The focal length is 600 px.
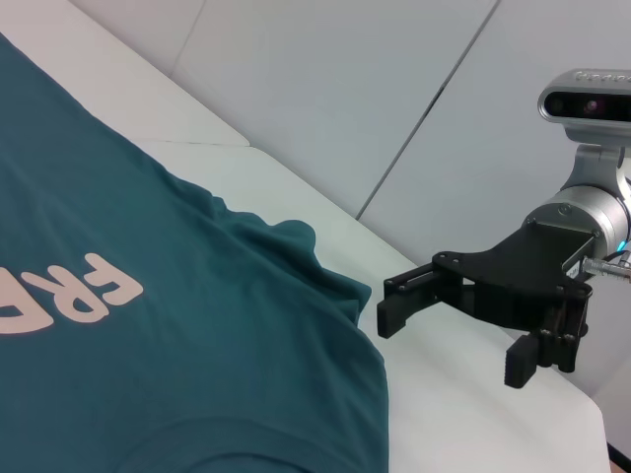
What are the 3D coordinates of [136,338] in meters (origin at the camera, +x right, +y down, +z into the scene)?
(-0.105, 0.060, 0.367)

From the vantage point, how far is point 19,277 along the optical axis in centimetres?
35.5

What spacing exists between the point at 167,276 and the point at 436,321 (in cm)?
36.4

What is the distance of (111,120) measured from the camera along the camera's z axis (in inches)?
25.75

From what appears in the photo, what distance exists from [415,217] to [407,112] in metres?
0.15

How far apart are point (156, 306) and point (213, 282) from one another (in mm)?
75

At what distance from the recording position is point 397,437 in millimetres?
441

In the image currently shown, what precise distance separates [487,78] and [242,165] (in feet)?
1.11

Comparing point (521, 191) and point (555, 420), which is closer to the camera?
point (555, 420)

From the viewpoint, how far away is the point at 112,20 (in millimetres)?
978

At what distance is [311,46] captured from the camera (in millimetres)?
861

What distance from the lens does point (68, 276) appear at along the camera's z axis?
0.38 meters

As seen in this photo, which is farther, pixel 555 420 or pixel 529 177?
pixel 529 177

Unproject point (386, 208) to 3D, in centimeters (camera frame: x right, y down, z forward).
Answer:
(11.3, -4.6, 86.5)

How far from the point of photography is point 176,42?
0.94 metres

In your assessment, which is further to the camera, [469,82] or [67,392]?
[469,82]

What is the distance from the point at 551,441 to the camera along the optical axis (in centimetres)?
59.2

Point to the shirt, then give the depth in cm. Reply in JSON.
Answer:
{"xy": [149, 345], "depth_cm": 36.8}
